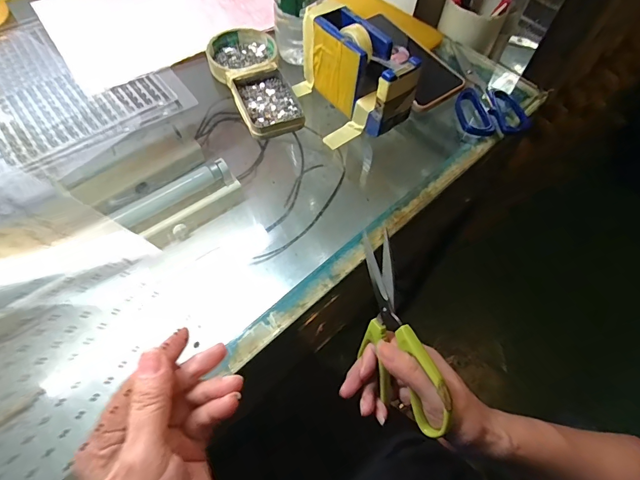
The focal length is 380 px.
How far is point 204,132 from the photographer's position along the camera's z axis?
63.7 centimetres

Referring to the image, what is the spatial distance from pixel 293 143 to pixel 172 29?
23.1 centimetres

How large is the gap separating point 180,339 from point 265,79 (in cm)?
33.3

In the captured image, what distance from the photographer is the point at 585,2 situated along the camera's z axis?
448 millimetres

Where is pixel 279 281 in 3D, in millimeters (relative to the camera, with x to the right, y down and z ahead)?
(-54, 56, 514)

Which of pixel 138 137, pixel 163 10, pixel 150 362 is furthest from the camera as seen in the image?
pixel 138 137

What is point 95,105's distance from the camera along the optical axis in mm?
430

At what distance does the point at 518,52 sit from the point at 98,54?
0.527m

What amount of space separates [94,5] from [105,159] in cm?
21.2

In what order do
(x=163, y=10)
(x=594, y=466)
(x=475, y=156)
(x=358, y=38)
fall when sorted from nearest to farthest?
(x=594, y=466) → (x=358, y=38) → (x=475, y=156) → (x=163, y=10)

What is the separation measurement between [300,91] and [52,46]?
31.4cm

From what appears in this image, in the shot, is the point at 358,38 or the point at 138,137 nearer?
the point at 358,38

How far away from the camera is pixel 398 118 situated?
41.0cm

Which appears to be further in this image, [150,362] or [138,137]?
[138,137]

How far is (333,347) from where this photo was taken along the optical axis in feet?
1.542

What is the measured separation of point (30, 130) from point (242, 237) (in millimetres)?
267

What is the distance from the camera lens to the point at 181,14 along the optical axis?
0.529 metres

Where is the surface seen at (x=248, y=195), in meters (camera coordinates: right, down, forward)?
(-0.108, -0.067, 0.586)

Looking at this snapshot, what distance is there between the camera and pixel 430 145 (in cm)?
66.1

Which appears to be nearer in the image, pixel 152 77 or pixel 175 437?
pixel 175 437

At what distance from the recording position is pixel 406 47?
1.569ft

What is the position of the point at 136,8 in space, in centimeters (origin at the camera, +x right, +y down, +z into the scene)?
(-25.4, -32.0, 53.3)

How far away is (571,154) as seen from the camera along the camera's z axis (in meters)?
1.071
